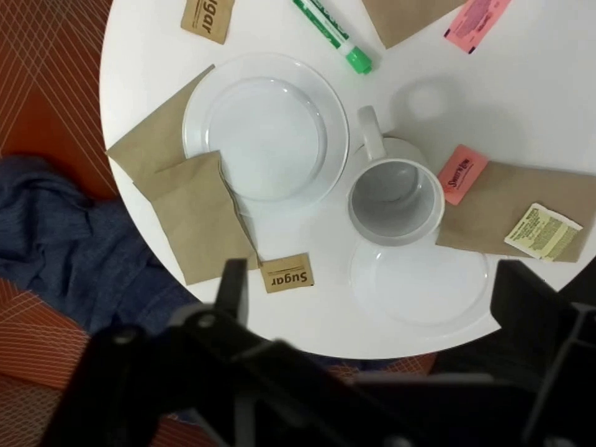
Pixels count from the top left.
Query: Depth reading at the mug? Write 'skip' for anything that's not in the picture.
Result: 20.1 inches
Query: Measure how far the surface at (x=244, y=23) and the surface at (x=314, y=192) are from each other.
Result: 7.7 inches
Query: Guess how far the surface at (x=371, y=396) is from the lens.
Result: 3.3 inches
